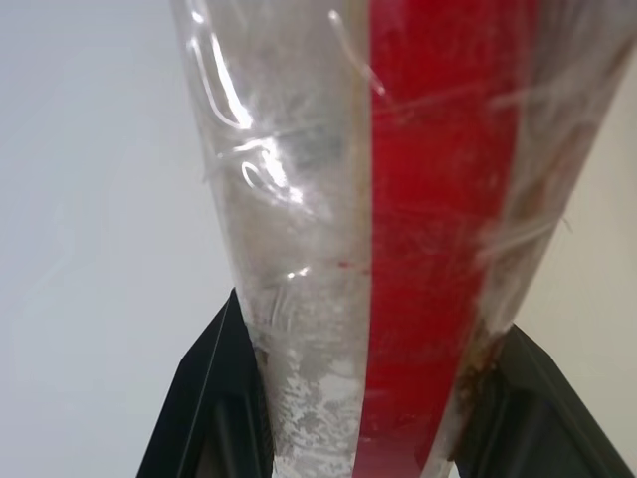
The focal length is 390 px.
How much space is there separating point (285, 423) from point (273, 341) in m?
0.017

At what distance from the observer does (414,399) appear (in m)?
0.063

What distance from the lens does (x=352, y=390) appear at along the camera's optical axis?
0.062 metres

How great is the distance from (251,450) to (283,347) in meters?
0.023

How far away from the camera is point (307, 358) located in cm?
6.2

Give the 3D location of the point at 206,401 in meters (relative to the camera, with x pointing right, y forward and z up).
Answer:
(-0.018, 0.064, -0.026)

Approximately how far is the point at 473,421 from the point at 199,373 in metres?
0.049

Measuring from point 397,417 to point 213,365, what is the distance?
0.105 ft

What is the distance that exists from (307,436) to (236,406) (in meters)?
0.015

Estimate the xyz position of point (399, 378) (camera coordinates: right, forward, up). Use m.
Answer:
(0.013, 0.062, -0.022)

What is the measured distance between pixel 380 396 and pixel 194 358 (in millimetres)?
33

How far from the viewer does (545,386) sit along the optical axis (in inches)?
2.53

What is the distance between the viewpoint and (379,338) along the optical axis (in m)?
0.061

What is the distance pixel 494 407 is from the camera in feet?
0.220

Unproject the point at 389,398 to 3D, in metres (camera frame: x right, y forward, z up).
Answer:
(0.011, 0.062, -0.025)

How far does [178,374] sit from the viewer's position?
0.223 feet

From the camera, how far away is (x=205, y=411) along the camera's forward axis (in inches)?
2.47

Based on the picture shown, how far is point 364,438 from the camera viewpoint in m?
0.067
